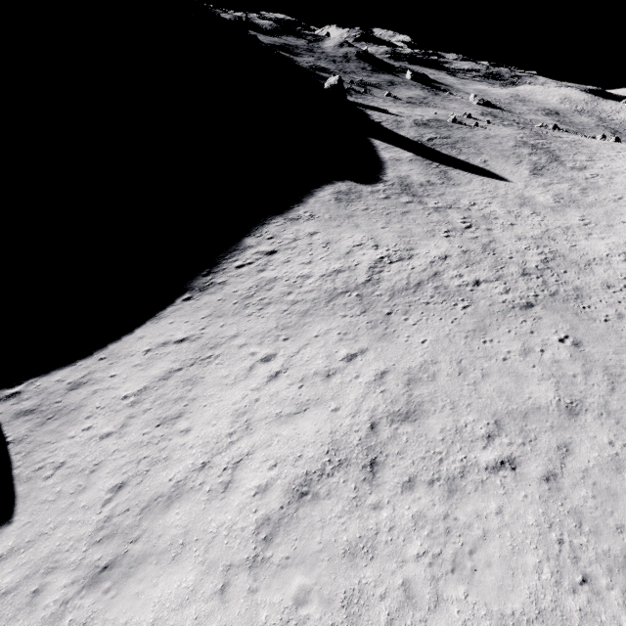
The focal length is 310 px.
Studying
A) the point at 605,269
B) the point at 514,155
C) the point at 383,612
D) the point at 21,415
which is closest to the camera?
the point at 383,612

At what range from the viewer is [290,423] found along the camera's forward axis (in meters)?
10.6

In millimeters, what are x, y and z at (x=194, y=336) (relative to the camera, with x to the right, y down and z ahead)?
(-5307, 1070, 13977)

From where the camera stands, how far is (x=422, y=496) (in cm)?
877

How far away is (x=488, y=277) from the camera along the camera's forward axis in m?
18.3

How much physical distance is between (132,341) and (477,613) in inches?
560

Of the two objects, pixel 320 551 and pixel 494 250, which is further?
pixel 494 250

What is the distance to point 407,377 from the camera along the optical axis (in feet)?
40.1

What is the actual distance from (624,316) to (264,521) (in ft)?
63.2

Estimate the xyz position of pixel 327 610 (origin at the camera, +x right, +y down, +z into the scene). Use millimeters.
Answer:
(310, 6520, 6852)

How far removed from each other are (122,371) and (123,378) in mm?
395

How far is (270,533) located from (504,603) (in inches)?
217

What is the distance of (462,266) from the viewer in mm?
19281

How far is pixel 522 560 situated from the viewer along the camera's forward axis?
297 inches

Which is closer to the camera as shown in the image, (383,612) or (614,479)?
(383,612)

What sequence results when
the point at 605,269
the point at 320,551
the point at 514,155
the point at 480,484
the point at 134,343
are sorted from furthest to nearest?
the point at 514,155 > the point at 605,269 > the point at 134,343 > the point at 480,484 > the point at 320,551

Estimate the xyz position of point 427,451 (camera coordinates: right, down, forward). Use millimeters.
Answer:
(3600, 4336, 9805)

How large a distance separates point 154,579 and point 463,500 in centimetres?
805

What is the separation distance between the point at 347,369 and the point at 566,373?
28.4 ft

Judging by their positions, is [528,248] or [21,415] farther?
[528,248]

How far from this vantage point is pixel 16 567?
736cm

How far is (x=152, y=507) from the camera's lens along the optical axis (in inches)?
337

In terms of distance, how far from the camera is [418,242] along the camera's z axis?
71.2 ft
